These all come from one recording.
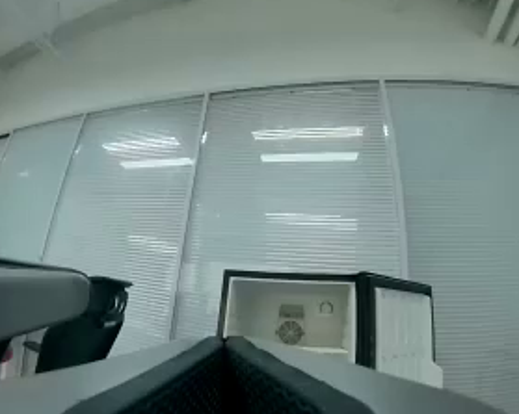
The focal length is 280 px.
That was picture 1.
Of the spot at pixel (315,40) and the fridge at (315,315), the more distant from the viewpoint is the spot at pixel (315,40).
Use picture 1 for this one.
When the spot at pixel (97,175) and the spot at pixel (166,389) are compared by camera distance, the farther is the spot at pixel (97,175).
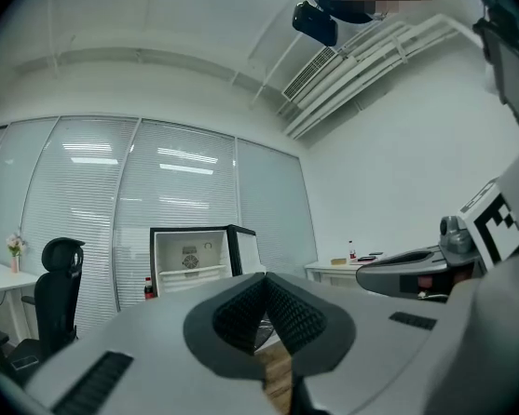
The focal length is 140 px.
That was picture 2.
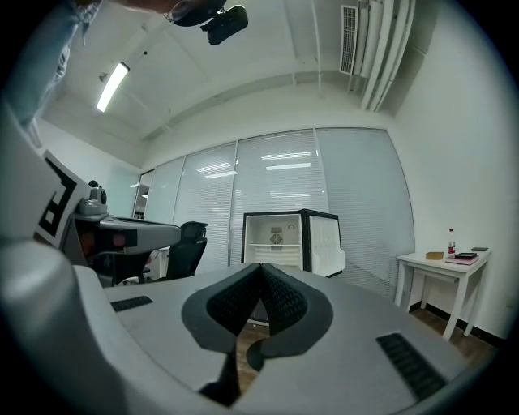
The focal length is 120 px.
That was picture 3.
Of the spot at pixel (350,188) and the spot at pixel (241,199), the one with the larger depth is the spot at pixel (241,199).
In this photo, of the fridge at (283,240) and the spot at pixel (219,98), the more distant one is the spot at pixel (219,98).
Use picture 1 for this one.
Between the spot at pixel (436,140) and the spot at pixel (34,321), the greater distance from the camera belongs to the spot at pixel (436,140).
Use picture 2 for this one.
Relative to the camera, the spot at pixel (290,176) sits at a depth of 1.8 m.
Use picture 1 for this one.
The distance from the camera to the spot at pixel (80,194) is 1.7 m.
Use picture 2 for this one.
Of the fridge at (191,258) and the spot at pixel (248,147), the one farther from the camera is the spot at pixel (248,147).
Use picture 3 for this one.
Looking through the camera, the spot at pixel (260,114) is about 1.5 m away.
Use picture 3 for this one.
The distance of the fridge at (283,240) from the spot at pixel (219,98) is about 2.5 m.
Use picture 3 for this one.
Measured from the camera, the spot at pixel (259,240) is 1.0 m away.
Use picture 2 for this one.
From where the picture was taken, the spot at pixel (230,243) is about 0.7 m away.
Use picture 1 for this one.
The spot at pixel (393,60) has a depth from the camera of 1.4 m.
